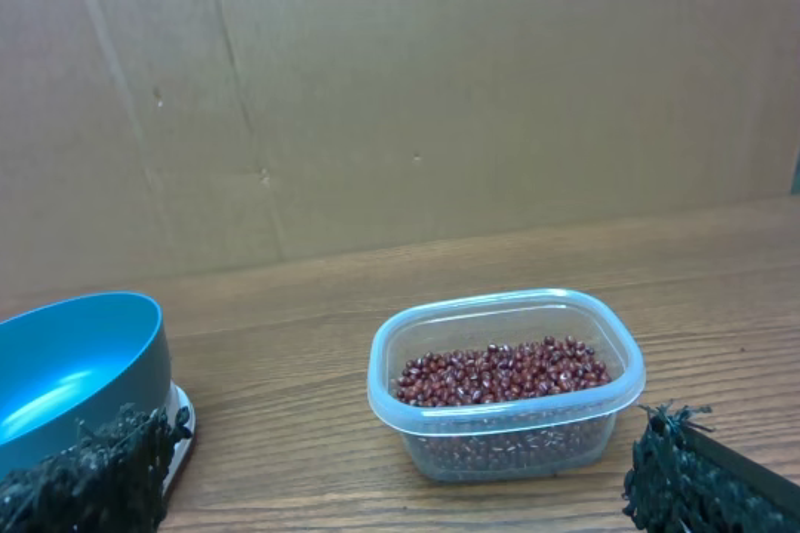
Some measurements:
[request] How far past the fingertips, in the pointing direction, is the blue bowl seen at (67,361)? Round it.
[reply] around 23cm
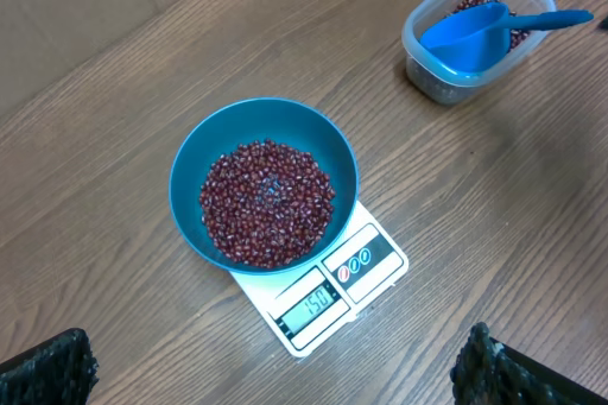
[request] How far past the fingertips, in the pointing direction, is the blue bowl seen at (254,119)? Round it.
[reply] around 32cm
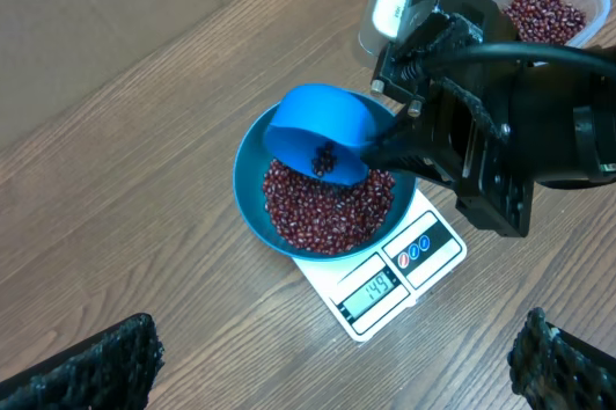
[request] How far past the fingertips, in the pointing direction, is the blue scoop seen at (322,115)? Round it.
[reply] around 19cm
